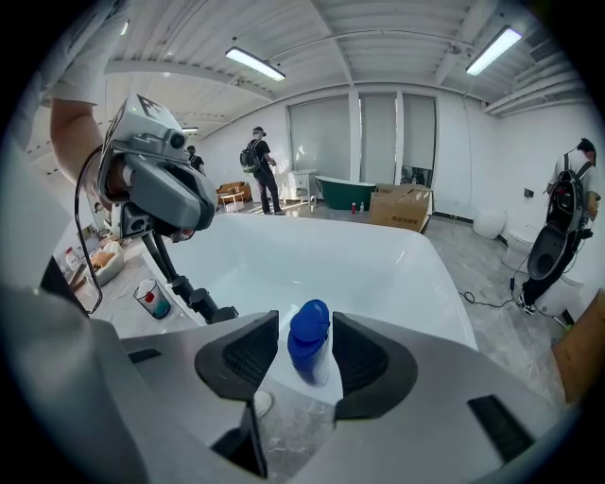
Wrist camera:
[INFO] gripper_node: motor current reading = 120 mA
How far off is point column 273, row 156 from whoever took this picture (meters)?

The depth at point column 273, row 156 is 3.67 metres.

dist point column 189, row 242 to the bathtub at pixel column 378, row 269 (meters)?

Straight-line distance, point column 189, row 242 to the bathtub at pixel column 378, row 269: 1.26 metres.

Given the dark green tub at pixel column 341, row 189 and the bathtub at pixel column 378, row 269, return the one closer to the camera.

Of the dark green tub at pixel column 341, row 189 and the bathtub at pixel column 378, row 269, the camera is closer to the bathtub.

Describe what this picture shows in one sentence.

A fisheye view from a gripper shows its jaws around a blue-topped item in front of a big white bathtub, with people wearing backpack-like gear standing around a bright white room.

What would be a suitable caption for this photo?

A gripper at work beside a white bathtub in a bright showroom-like space.

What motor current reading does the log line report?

120 mA

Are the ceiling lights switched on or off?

The ceiling lights are switched on.

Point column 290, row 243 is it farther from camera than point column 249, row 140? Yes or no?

No.

